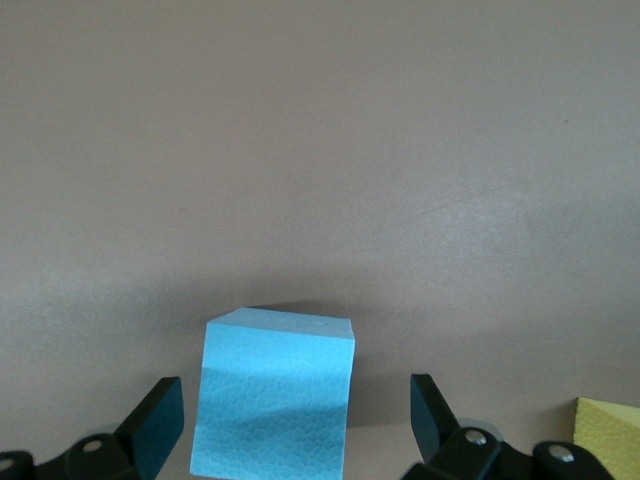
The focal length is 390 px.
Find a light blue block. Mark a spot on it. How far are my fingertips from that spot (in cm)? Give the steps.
Where the fingertips would meet: pixel (297, 382), depth ≈ 16.4 cm
Light blue block: pixel (276, 367), depth ≈ 15.0 cm
Forward = object depth - fingertip depth = 15.0 - 16.4 = -1.4 cm
Right of the fingertips ≈ -0.7 cm
Down from the fingertips ≈ -1.1 cm
Straight-line distance = sqrt(forward^2 + right^2 + down^2) = sqrt((-1.4)^2 + (-0.7)^2 + (-1.1)^2) = 1.9 cm
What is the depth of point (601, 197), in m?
0.209
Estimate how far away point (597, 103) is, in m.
0.213
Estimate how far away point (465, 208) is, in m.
0.211
